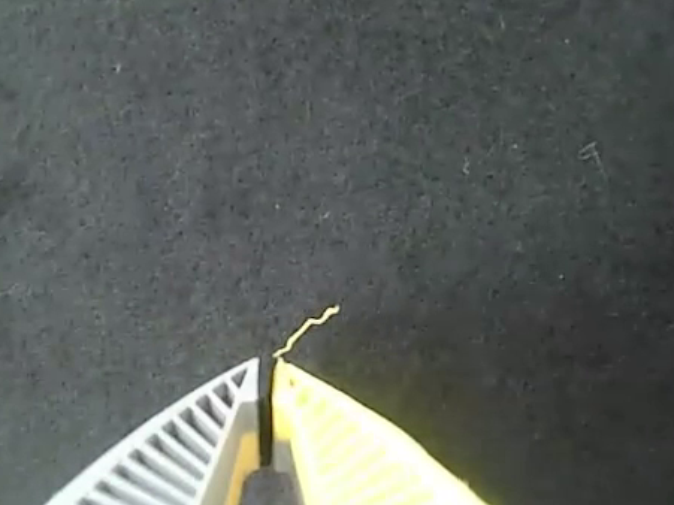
The spot at pixel (27, 178) or the spot at pixel (316, 466): which one is nearer the camera?
The spot at pixel (316, 466) is closest.

Out of the spot at pixel (39, 108) and the spot at pixel (613, 180), which one is the farther away?
The spot at pixel (39, 108), it's more distant.

Q: distance between the spot at pixel (123, 211) and the spot at pixel (613, 180)?
10.9 cm or so.

Depth reading at the spot at pixel (334, 460)?
Somewhere near 10.1 cm.

From the camera's point of view, is the spot at pixel (368, 254) more than 8.4 cm away?
yes

distance camera the spot at pixel (123, 211)
Close to 16.3 cm.

